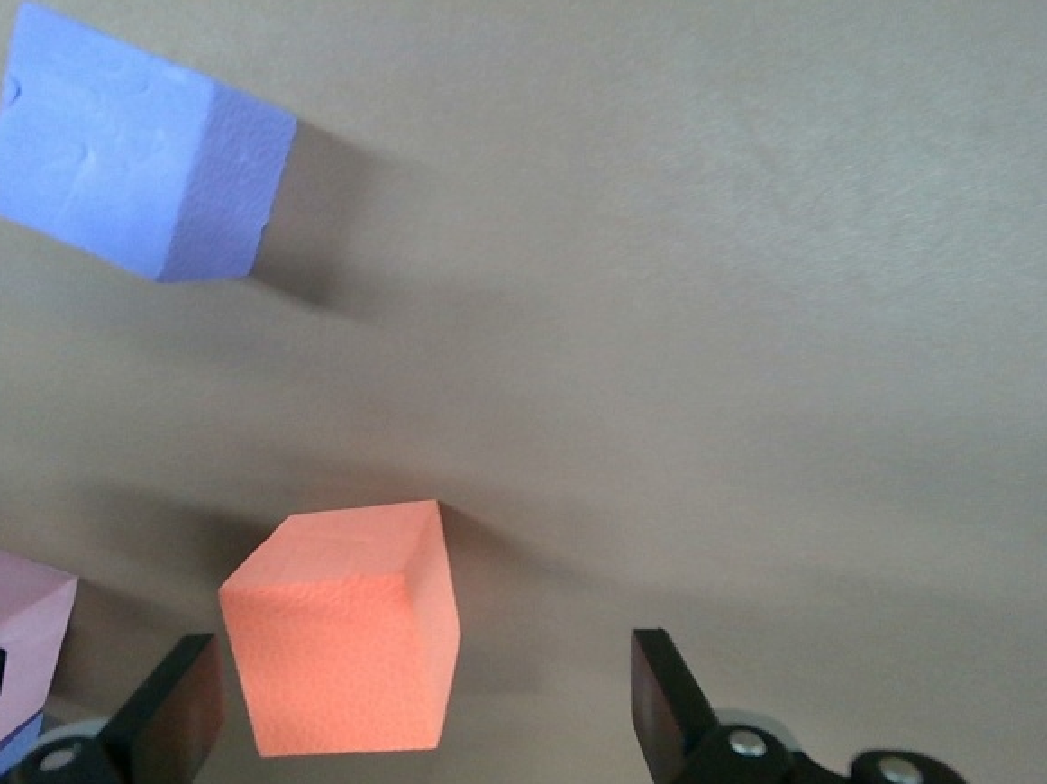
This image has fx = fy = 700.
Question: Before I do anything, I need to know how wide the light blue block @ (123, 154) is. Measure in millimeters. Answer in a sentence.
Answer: To grasp the light blue block @ (123, 154), the gripper must open about 56mm.

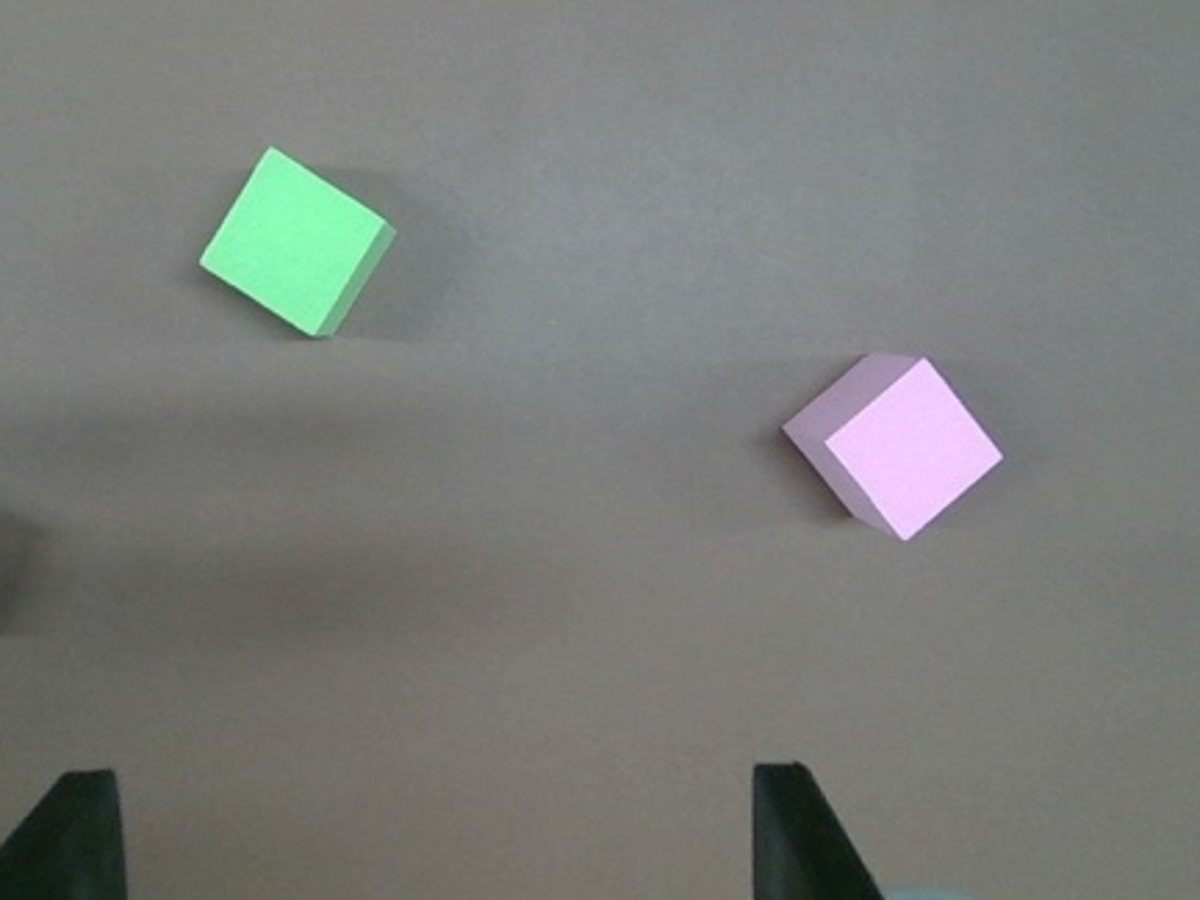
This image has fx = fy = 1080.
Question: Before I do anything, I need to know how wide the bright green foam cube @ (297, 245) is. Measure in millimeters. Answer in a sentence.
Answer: To grasp the bright green foam cube @ (297, 245), the gripper must open about 64mm.

